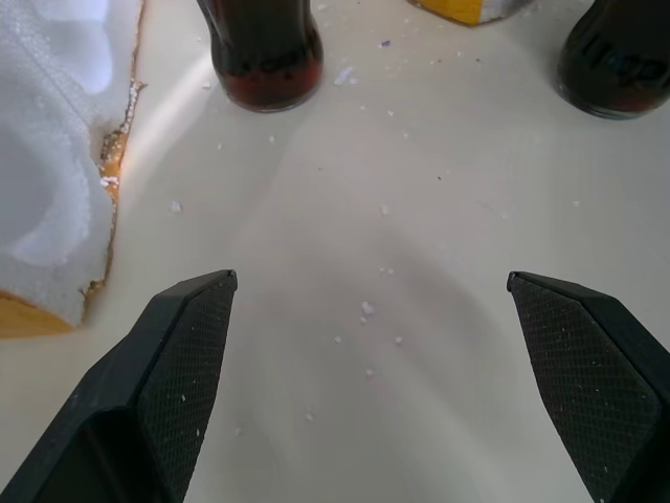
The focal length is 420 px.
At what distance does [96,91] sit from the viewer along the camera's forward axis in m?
0.200

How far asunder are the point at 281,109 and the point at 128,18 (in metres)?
0.115

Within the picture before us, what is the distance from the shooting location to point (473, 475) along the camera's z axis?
12.6 cm

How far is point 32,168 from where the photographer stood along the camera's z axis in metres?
0.157

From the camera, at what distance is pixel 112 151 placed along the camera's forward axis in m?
0.208

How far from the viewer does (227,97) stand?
22.4cm

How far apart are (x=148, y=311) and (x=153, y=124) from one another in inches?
7.06

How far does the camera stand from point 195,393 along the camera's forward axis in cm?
7.4

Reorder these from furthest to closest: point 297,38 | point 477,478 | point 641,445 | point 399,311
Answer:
point 297,38, point 399,311, point 477,478, point 641,445

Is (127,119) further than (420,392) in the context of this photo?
Yes

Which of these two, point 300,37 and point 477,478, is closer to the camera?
point 477,478

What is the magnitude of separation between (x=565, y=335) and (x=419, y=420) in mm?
73

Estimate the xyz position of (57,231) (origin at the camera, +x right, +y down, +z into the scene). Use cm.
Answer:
(-11.1, -0.9, 16.3)

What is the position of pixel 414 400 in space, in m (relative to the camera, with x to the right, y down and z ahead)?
(0.027, 0.050, 0.141)

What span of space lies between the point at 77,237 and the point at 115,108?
0.078m

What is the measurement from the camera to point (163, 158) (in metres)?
0.208

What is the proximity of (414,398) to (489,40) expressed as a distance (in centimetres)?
19.9

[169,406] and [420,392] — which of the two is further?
[420,392]

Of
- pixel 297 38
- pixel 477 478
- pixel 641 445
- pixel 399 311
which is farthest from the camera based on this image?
pixel 297 38

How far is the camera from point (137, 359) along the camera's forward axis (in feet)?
0.203

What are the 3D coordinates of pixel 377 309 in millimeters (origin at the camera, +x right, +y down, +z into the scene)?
(16, 21, 157)

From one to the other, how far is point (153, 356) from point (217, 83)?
20.5 centimetres

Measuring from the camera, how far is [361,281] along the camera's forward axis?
16.3 cm
